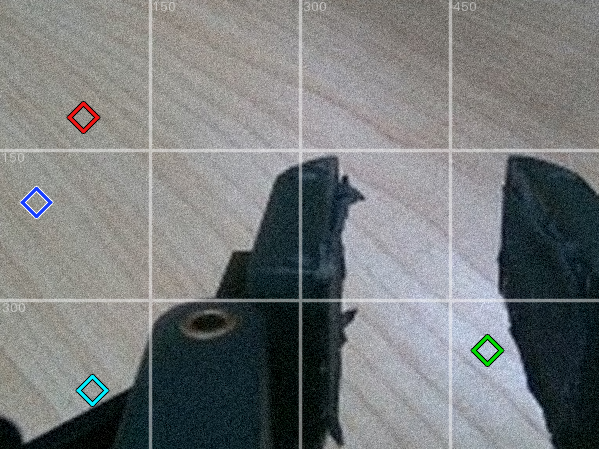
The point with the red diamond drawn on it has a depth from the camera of 23.8 cm.
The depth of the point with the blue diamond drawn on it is 22.5 cm.
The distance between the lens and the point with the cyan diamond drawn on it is 18.5 cm.
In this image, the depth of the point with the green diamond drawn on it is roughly 15.7 cm.
